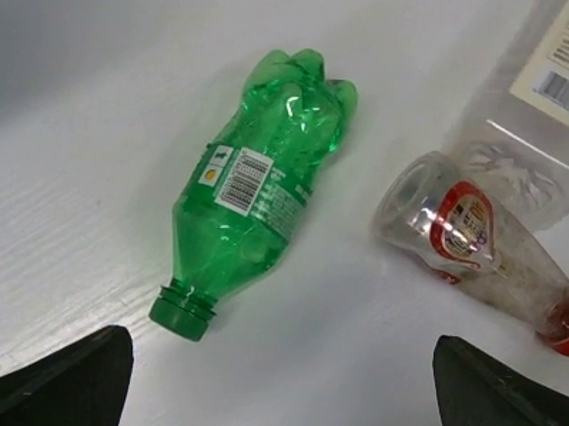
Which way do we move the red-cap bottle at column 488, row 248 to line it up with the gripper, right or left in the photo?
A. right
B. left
B
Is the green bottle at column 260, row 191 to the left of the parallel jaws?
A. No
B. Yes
B
